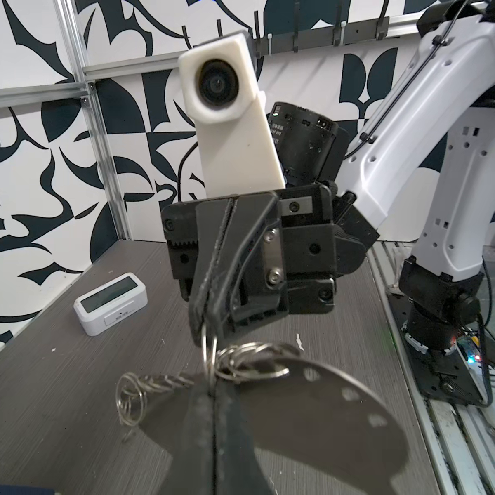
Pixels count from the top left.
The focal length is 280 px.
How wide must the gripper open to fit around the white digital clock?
8.2 centimetres
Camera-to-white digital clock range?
Close to 54.8 centimetres.
